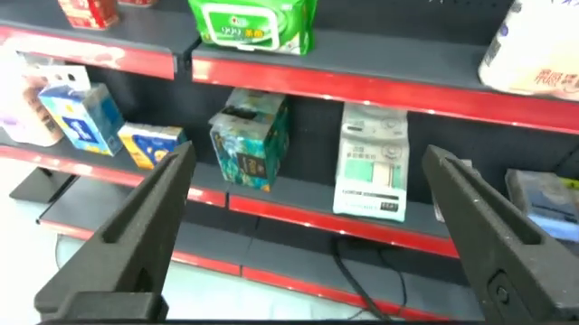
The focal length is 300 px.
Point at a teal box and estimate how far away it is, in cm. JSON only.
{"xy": [250, 139], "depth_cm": 64.6}
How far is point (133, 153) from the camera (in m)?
0.766
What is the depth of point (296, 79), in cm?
46.4
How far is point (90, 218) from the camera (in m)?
1.106
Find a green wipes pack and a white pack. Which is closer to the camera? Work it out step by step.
Green wipes pack: pixel (250, 25), depth ~ 43.9 cm
White pack: pixel (529, 66), depth ~ 37.8 cm
Compare the depths: 37.8 < 43.9
Closer: white pack
